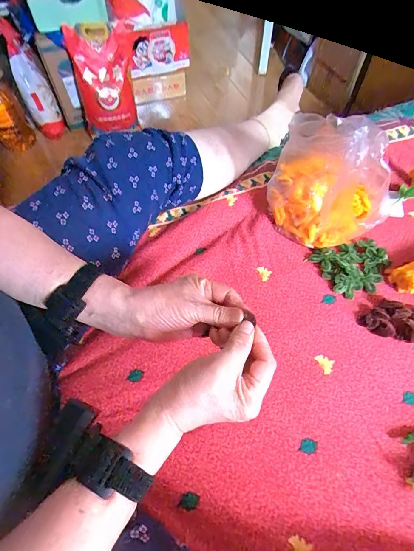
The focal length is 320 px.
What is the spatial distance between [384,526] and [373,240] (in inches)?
15.32

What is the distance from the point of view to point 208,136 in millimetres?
642

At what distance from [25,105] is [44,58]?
0.764 ft

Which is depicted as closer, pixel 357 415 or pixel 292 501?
pixel 292 501

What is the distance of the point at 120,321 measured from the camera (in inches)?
13.03

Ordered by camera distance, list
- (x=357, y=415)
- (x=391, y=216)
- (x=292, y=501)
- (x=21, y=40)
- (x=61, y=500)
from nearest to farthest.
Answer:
1. (x=61, y=500)
2. (x=292, y=501)
3. (x=357, y=415)
4. (x=391, y=216)
5. (x=21, y=40)

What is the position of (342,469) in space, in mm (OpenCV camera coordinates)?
(157, 225, 369)

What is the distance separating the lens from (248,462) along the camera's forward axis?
14.91 inches

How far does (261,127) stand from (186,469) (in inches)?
25.43

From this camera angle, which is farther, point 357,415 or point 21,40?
point 21,40

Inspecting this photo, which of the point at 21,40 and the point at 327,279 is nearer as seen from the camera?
the point at 327,279

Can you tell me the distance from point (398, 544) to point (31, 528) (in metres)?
0.356

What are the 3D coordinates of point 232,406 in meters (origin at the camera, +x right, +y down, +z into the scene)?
(0.022, 0.110, 0.268)

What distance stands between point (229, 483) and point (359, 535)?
0.143 m

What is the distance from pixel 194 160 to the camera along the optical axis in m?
0.555

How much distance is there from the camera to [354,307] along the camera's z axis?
0.484m

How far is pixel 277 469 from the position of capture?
1.221 ft

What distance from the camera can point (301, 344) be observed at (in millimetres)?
455

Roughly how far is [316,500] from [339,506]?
0.079 feet

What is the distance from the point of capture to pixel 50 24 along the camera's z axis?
1.317m

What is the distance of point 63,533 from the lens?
22.2cm

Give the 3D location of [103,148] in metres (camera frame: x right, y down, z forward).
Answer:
(-0.156, -0.191, 0.481)

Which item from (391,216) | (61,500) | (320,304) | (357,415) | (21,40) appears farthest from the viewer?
(21,40)
